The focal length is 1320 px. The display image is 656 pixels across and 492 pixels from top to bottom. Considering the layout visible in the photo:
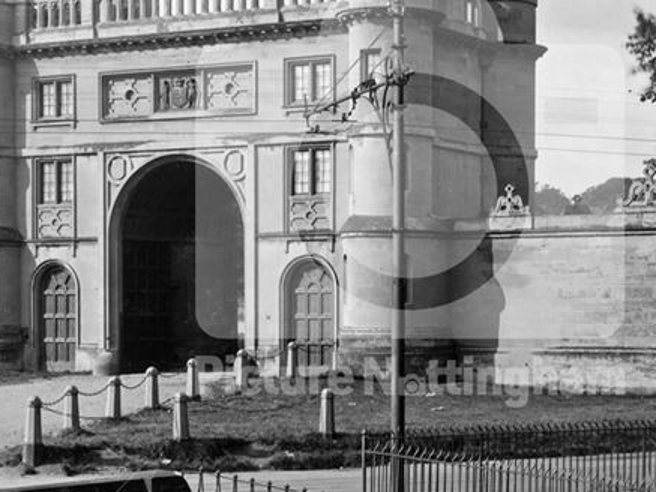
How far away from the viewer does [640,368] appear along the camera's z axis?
29567mm

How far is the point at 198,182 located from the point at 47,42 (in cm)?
542

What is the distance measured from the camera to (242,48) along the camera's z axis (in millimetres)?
33009

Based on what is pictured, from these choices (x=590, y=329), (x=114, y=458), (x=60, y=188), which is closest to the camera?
(x=114, y=458)

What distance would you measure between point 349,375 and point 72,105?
447 inches

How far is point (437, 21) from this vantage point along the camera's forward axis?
100 feet

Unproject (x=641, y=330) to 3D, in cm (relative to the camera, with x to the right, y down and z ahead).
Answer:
(708, 192, 2958)

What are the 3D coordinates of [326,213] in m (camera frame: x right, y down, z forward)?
(-0.03, -0.78, 32.02)

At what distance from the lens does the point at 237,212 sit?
3671 cm

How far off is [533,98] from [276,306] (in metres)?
9.73

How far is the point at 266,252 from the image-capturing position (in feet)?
107

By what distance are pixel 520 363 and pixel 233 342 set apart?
973 centimetres

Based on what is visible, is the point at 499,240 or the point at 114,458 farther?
the point at 499,240

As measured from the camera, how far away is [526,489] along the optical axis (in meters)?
17.7

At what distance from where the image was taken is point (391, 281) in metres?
29.8

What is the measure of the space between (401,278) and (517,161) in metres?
22.5

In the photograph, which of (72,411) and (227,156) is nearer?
(72,411)

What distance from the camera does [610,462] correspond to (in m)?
19.2

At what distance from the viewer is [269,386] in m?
29.6

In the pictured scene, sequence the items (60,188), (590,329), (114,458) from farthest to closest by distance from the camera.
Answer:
(60,188)
(590,329)
(114,458)

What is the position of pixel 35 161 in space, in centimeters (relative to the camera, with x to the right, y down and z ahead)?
(-784, -229, 3603)

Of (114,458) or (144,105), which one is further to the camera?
(144,105)

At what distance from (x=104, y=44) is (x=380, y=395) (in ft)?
42.1
